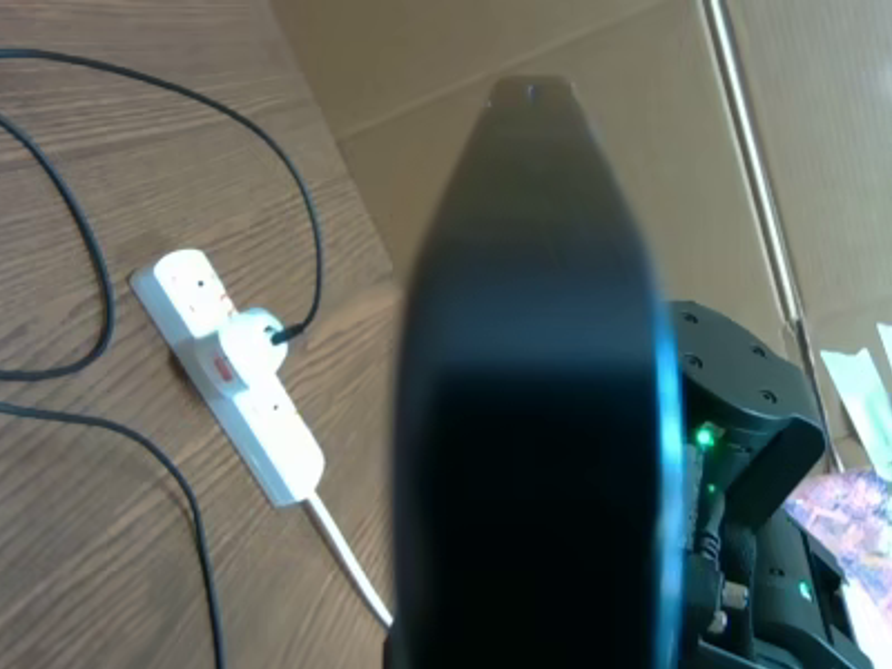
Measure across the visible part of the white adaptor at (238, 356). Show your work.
Actual span ≈ 20.3 cm
Edge pixels: (172, 253), (318, 480)
Span in the image = √((318 - 172)² + (480 - 253)²) = 270 px
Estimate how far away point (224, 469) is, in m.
0.533
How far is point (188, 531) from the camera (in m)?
0.487
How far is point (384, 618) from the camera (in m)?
0.663
